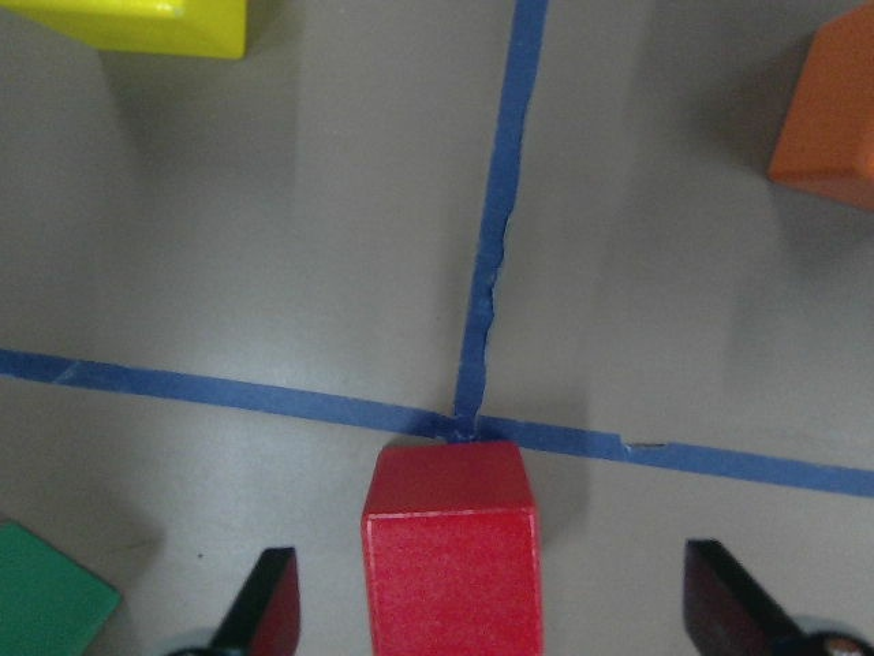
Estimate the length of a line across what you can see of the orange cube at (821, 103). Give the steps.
Physical span ≈ 4.9 cm
Edge pixels: (821, 29), (821, 194)
Span in the image = 194 − 29 = 165 px
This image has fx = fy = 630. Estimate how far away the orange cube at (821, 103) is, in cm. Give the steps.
Distance = focal length × physical span ÷ span in the image = 630 × 4.9 ÷ 165 = 18.7 cm
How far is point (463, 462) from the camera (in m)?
0.20
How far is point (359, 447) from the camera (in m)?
0.22
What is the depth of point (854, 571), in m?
0.23
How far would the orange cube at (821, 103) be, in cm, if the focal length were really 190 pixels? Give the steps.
Distance = focal length × physical span ÷ span in the image = 190 × 4.9 ÷ 165 = 5.6 cm
